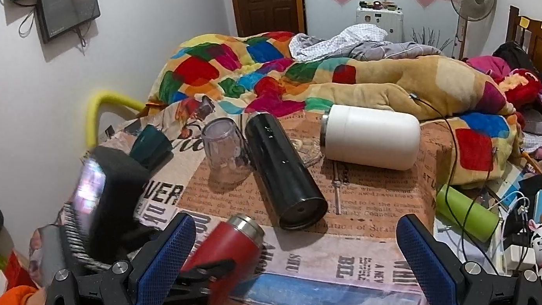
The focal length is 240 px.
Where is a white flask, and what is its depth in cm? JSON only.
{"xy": [368, 136], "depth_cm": 31.1}
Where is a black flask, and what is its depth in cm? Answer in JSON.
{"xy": [286, 170], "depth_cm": 29.5}
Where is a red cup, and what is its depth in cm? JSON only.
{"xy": [226, 252], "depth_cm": 21.9}
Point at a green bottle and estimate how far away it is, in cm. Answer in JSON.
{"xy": [481, 223], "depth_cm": 36.2}
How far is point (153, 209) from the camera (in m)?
0.34
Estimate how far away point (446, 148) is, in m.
0.46
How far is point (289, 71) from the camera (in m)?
0.85
